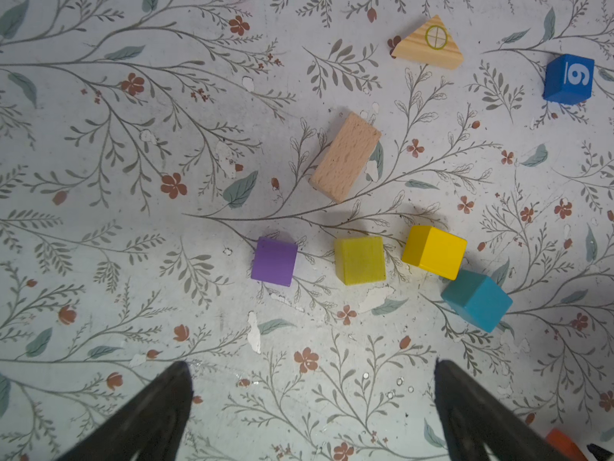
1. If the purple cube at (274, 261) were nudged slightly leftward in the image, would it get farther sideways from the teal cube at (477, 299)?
yes
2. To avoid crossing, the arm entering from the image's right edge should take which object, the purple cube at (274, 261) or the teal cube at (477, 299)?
the teal cube
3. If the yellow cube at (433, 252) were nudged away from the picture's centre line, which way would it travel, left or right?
right
